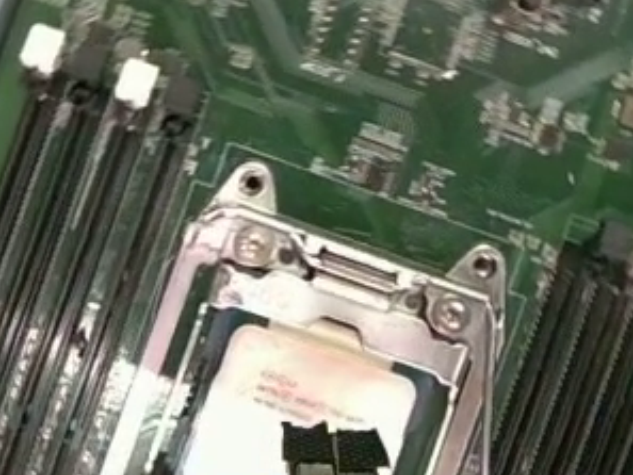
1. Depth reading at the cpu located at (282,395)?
7.4 inches
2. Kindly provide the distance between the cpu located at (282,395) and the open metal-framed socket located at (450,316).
1.6 inches
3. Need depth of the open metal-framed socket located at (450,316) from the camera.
7.5 inches
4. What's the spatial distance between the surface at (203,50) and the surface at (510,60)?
2.8 inches
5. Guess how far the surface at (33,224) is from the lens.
7.3 inches
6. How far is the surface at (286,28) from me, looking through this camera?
7.4 inches
